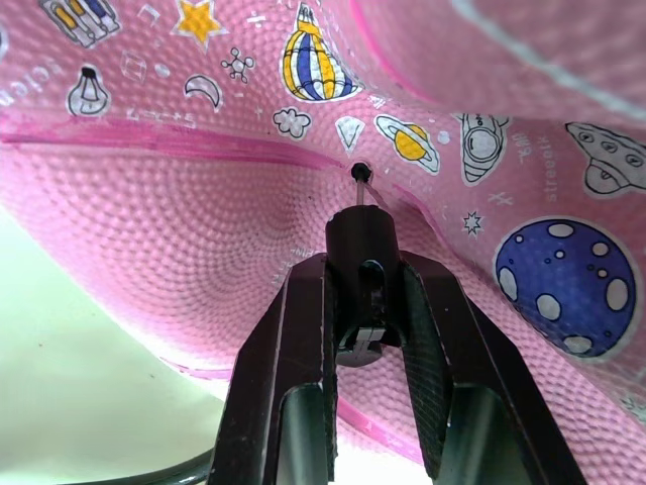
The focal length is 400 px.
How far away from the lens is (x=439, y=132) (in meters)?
0.10

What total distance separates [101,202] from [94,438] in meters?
0.14

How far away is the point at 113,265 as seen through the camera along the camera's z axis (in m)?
0.08

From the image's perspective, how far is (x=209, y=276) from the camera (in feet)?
0.29

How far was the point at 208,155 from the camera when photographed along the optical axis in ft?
0.27

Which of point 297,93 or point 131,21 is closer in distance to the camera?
point 131,21

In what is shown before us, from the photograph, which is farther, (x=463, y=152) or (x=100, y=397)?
(x=100, y=397)

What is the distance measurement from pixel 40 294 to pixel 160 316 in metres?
0.11

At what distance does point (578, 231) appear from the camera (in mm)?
74

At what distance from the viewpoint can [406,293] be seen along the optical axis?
0.282ft

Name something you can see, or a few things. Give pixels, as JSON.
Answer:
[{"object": "tiny metal needle", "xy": [359, 183]}]

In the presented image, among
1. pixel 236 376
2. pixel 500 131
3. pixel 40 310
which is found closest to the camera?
pixel 236 376

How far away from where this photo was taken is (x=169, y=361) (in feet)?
0.32

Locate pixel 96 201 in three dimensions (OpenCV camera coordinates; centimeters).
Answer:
(-4.0, -0.7, 6.9)

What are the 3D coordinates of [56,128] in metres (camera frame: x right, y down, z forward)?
(-0.044, -0.018, 0.064)

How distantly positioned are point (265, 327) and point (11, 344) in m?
0.15

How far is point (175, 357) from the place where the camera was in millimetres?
95

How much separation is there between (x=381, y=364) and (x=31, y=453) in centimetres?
16.1
